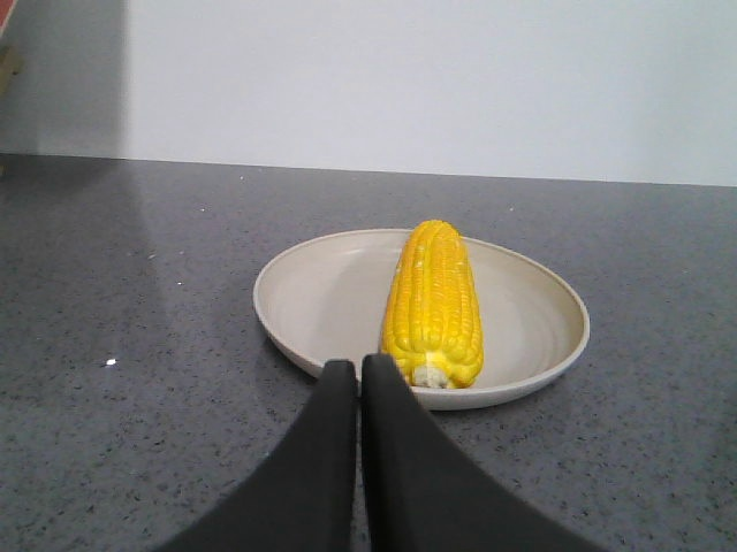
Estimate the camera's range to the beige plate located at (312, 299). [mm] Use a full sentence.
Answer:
Relative to the camera, the beige plate located at (312, 299) sits at a depth of 359 millimeters.
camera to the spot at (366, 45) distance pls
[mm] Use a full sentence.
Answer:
The distance from the camera to the spot at (366, 45) is 599 millimeters.
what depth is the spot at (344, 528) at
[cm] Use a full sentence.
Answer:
The estimated depth of the spot at (344, 528) from the camera is 6.3 centimeters.
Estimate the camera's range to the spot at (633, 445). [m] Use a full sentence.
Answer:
The z-distance from the camera to the spot at (633, 445) is 0.258 meters.
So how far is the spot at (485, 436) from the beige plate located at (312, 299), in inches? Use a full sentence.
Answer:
The direct distance between the spot at (485, 436) and the beige plate located at (312, 299) works out to 5.6 inches.
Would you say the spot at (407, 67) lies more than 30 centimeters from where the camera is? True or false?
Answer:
True
